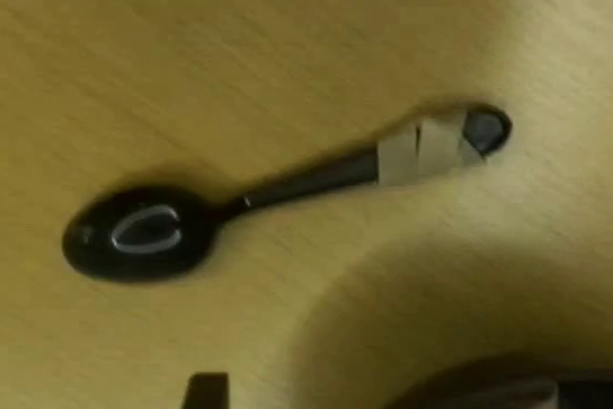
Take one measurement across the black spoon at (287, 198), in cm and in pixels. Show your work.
True size ≈ 14.6 cm
Opposite edges: (65, 253), (500, 146)
Size in the image = √((500 − 65)² + (253 − 146)²) = 448 px
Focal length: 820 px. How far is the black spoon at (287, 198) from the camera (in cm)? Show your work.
Depth = focal length × true size / size in the image = 820 × 14.6 / 448 = 26.7 cm
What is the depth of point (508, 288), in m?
0.282
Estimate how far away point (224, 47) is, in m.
0.256
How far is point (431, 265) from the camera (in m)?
0.280
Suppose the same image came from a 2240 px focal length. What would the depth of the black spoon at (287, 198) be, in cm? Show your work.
Depth = focal length × true size / size in the image = 2240 × 14.6 / 448 = 73.0 cm
